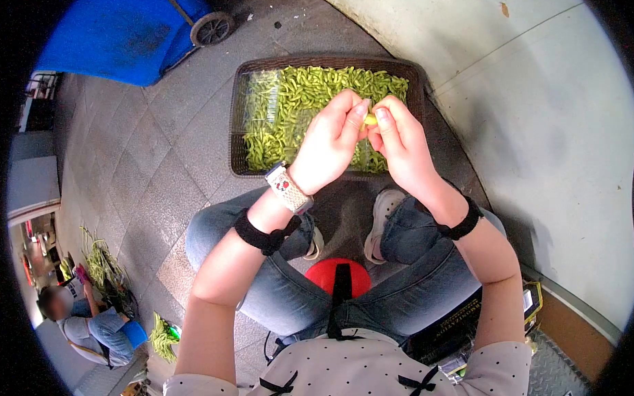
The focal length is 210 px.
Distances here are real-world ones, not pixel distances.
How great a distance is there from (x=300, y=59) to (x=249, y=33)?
34.7 centimetres

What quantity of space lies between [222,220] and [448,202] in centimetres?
29.8

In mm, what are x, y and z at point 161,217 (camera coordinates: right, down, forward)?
(-748, 91, 808)

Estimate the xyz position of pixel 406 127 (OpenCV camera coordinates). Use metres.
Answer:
(0.087, -0.070, 0.187)

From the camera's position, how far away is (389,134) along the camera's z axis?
0.644 feet

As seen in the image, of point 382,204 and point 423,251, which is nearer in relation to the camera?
point 423,251

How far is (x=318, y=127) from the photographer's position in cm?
19.0

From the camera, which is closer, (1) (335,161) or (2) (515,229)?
(1) (335,161)

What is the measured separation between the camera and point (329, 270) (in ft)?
2.338

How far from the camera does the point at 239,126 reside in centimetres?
64.7

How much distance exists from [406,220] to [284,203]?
1.437 feet

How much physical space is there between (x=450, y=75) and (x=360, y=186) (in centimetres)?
48.7

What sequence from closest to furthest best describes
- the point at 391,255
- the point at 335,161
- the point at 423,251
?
the point at 335,161, the point at 423,251, the point at 391,255

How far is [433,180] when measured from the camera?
20.5cm

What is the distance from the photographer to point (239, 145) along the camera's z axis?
647mm

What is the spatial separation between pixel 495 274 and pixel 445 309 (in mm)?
190

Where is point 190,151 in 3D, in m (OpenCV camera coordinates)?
(-0.526, -0.192, 0.743)

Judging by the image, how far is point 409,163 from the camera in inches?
7.71

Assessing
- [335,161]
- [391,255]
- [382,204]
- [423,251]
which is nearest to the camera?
[335,161]

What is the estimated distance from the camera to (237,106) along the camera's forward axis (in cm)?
61.9

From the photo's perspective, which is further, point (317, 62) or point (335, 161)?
point (317, 62)

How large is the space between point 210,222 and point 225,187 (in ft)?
1.685

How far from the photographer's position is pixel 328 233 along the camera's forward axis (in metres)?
0.747
